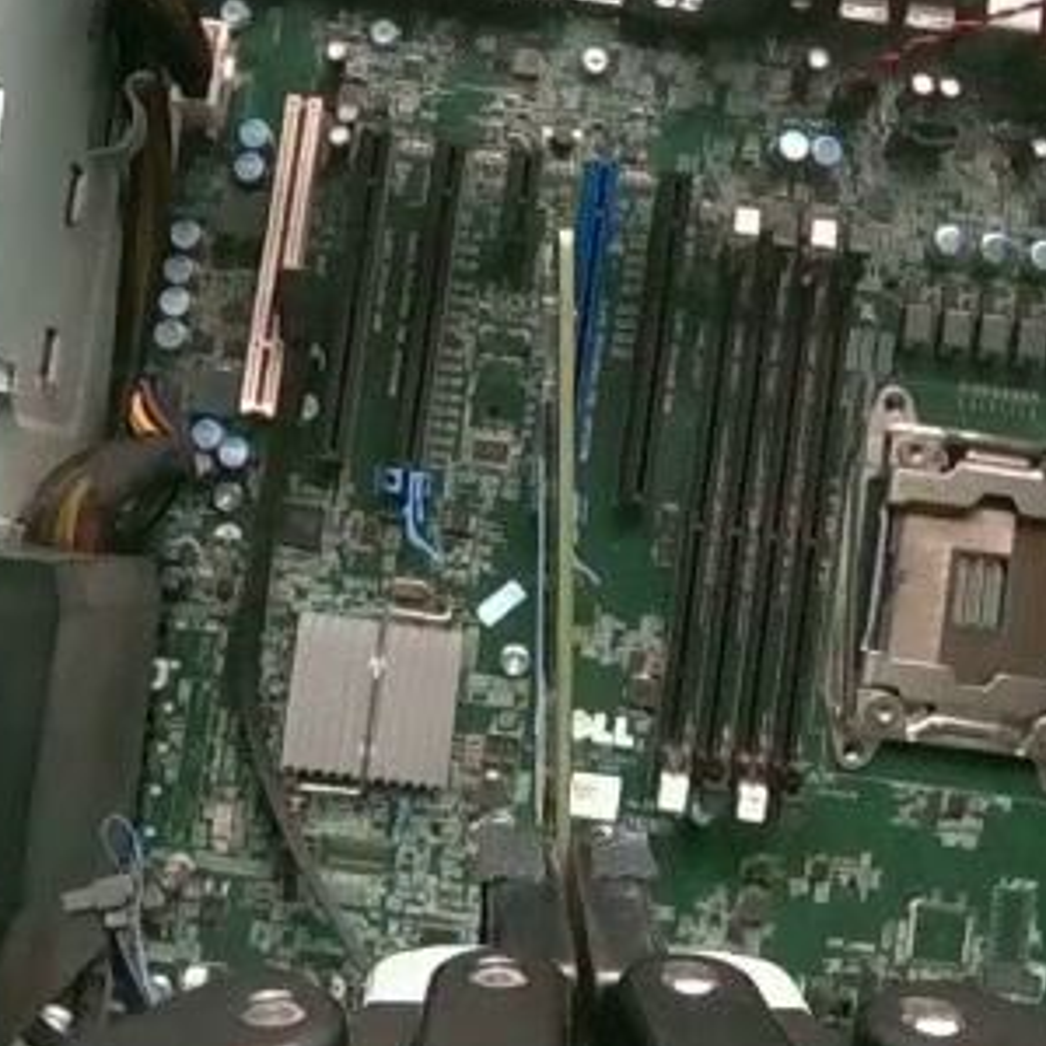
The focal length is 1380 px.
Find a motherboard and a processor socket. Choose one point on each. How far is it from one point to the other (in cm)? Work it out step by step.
Motherboard: pixel (743, 505), depth: about 37.0 cm
Processor socket: pixel (991, 533), depth: about 36.8 cm
Offset across the image: about 6.7 cm
Depth offset = 37.0 - 36.8 = 0.2 cm
Straight-line distance = sqrt(offset across the image^2 + depth offset^2) = sqrt(6.7^2 + 0.2^2) = 6.7 cm
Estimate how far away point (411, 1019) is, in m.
0.107
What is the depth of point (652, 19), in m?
0.380
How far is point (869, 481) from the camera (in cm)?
37.0
